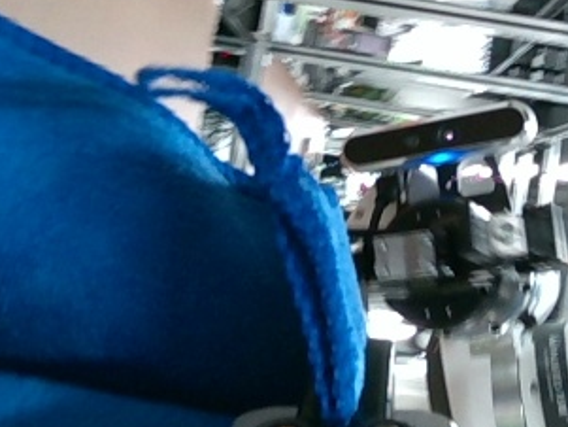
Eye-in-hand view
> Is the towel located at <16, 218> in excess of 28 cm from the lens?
no
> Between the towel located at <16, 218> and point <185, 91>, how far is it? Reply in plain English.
My estimate is 4.1 cm.
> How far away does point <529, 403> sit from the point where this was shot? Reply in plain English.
30.0 cm, roughly.
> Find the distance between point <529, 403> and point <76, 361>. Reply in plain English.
Close to 21.0 cm.
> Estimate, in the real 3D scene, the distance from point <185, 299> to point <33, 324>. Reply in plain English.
My estimate is 2.9 cm.
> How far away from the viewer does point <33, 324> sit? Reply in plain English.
I'd estimate 15.3 cm.
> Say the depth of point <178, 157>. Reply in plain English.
Somewhere near 16.3 cm.
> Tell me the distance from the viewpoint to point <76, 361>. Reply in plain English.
15.3 cm or so.
